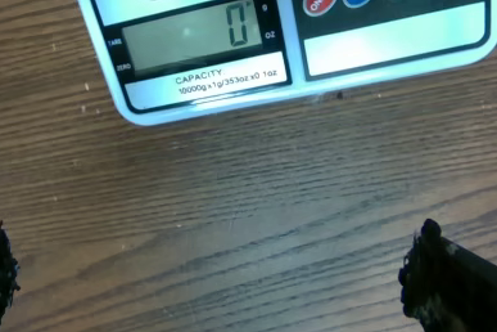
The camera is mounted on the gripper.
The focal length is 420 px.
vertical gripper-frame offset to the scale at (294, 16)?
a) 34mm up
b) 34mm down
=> a)
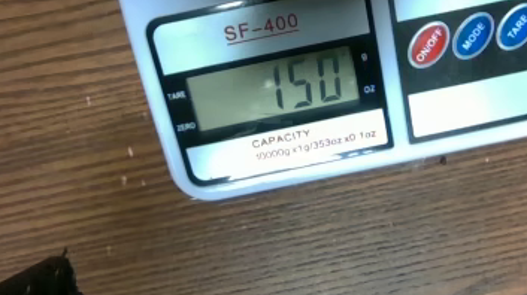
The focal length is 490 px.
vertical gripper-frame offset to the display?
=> 13mm up.
